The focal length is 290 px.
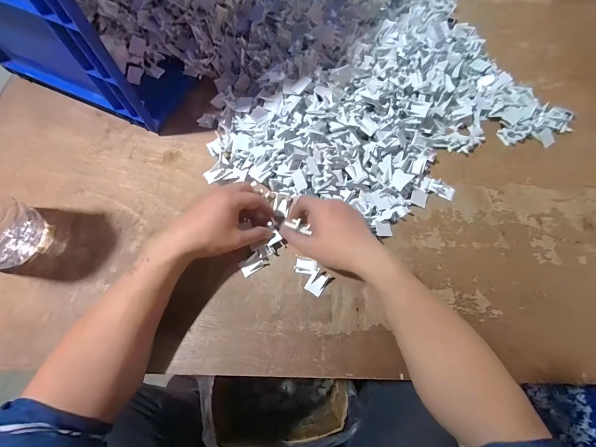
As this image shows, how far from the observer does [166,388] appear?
1.720 feet

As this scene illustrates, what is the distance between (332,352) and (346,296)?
0.243ft

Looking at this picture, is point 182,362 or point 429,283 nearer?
point 182,362

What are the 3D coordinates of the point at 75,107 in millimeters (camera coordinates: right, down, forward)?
(-411, -214, 541)

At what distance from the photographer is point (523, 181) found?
47.2 cm

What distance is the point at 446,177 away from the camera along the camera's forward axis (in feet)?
1.547

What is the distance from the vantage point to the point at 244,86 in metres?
0.532

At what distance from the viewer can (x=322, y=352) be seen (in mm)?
367

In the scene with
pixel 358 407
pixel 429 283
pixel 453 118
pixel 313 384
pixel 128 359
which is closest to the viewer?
pixel 128 359

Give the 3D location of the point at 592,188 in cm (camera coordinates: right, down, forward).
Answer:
(46.8, -5.5, 45.9)

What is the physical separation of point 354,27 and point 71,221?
0.552 m

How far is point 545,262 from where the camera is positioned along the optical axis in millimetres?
414

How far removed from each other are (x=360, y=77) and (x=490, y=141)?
0.839ft

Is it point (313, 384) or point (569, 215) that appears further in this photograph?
point (313, 384)

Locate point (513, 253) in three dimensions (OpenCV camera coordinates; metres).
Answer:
(0.311, 0.044, 0.416)

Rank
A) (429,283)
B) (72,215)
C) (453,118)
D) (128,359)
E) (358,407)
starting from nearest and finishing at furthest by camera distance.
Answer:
(128,359) < (429,283) < (72,215) < (453,118) < (358,407)

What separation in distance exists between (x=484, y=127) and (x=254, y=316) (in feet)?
1.645

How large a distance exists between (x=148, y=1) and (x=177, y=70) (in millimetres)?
110

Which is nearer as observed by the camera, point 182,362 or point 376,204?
point 182,362

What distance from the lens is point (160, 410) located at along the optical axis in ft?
1.644

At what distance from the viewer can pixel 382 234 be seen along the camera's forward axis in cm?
42.4

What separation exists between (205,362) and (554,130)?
66.5 cm

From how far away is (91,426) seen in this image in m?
0.300
